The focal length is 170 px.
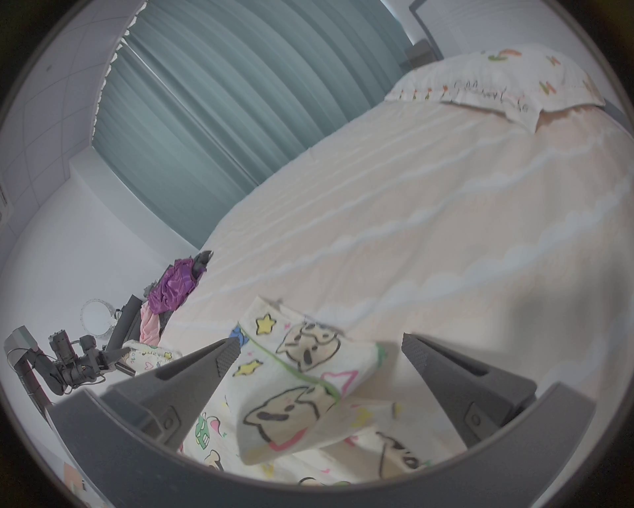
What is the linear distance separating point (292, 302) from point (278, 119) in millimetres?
1392

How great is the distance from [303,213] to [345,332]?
9.10 inches

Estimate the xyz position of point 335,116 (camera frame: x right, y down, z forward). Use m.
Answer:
(0.135, -0.976, 1.011)

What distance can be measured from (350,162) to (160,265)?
2774mm

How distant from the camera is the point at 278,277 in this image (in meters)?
0.22

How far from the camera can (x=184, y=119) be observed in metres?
1.00

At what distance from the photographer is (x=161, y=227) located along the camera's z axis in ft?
6.26

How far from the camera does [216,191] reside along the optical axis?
5.033ft

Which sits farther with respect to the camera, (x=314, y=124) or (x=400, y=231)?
(x=314, y=124)

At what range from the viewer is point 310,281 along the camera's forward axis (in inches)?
6.71

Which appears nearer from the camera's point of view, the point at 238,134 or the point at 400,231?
the point at 400,231

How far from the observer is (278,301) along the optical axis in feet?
0.60

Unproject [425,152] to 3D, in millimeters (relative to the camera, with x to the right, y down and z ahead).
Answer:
(150, -140, 191)

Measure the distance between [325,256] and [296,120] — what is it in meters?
1.32

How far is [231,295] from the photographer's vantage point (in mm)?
276

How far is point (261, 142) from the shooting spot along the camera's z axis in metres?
1.18

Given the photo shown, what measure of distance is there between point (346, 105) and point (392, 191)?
122.9 cm

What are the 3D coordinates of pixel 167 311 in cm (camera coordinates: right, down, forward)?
(-63.6, 24.4, 56.1)

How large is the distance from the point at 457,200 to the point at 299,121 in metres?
1.34

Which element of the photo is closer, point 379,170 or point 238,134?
point 379,170

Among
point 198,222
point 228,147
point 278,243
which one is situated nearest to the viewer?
point 278,243

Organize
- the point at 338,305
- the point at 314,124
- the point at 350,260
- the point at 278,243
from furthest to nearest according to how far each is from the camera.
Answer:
the point at 314,124
the point at 278,243
the point at 350,260
the point at 338,305

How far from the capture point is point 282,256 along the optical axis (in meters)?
0.25
